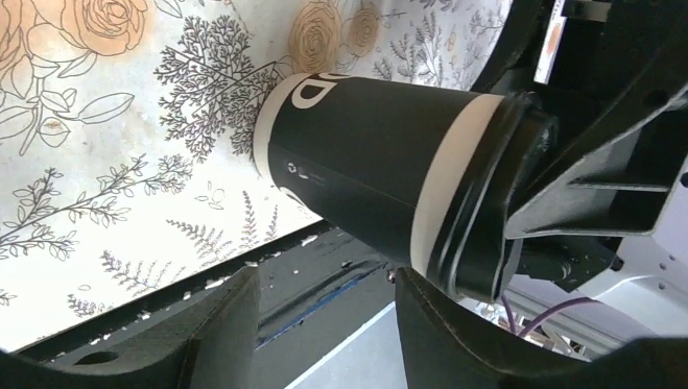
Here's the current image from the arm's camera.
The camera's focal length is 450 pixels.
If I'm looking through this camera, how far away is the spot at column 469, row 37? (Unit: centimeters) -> 37.2 centimeters
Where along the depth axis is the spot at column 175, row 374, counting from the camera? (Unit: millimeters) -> 67 millimeters
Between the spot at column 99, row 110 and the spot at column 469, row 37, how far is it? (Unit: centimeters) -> 30.4 centimeters
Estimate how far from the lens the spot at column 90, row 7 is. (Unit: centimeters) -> 13.9 centimeters
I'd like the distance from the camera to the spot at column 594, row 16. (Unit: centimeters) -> 23.1 centimeters
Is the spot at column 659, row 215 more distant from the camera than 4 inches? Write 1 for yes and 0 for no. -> 1
